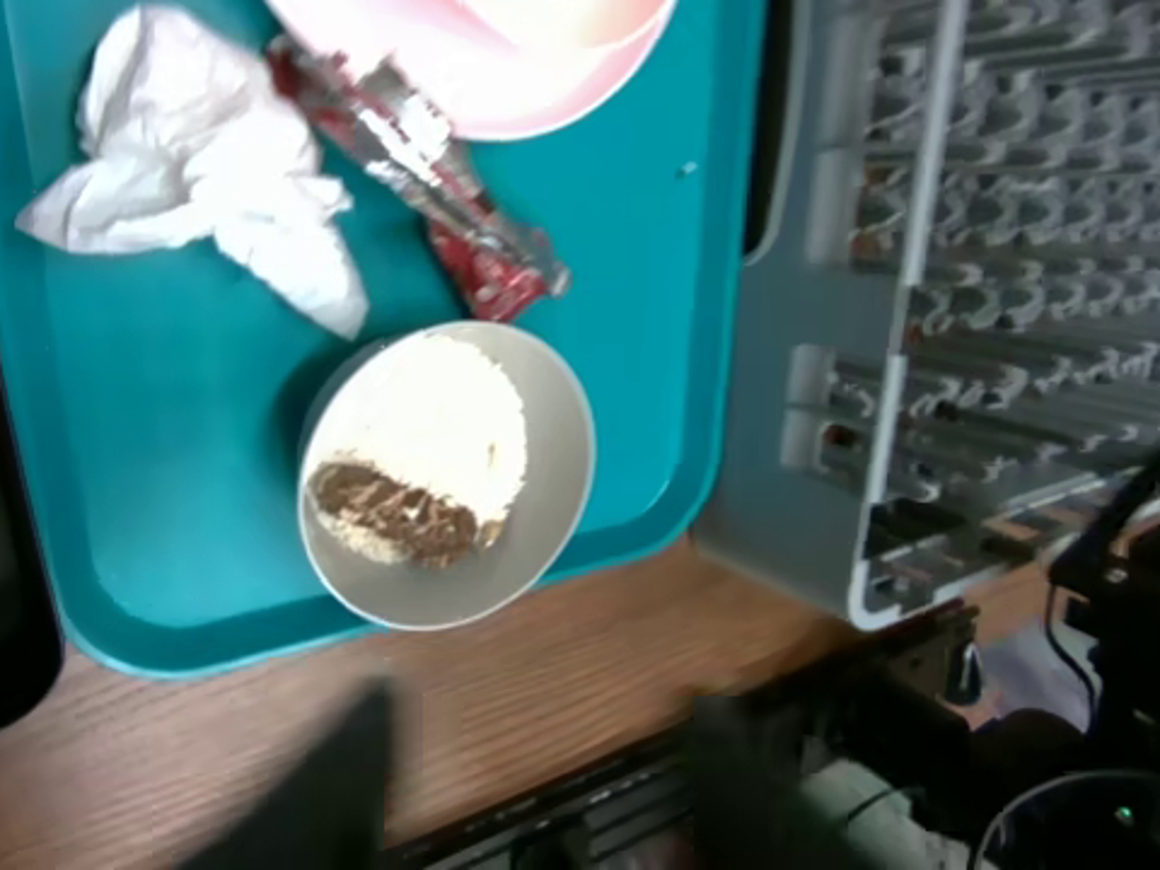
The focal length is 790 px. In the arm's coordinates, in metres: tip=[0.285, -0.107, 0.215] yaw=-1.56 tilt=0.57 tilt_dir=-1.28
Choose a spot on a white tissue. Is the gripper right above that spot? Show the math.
White tissue: pixel (196, 143)
Where the gripper would land: (205, 365)
Offset right in the picture ~ -0.002 m
Offset up in the picture ~ 0.071 m
Picture right, in the arm's axes = (cos(yaw), sin(yaw)) = (cos(-1.56), sin(-1.56)) = (0.011, -1.000)
Picture up, in the arm's axes = (-sin(yaw), cos(yaw)) = (1.000, 0.011)
Move = offset right * picture right + offset up * picture up = -0.002 * (0.011, -1.000) + 0.071 * (1.000, 0.011) = (0.071, 0.003) m
Goal = tip + move = (0.285, -0.107) + (0.071, 0.003) = (0.356, -0.104) m
Length of the move = sqrt(0.071**2 + 0.003**2) = 0.071 m
Lined up (within 0.02 m)? 0.071 >= 0.02, so no
